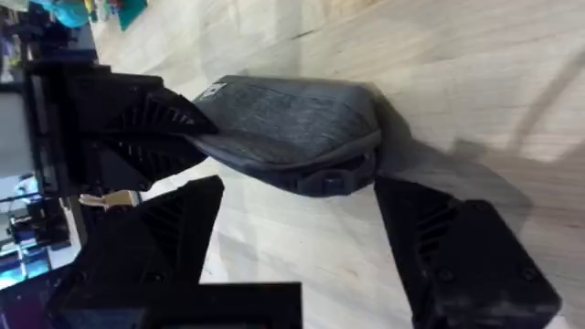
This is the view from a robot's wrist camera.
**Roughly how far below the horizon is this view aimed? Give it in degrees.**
37 degrees.

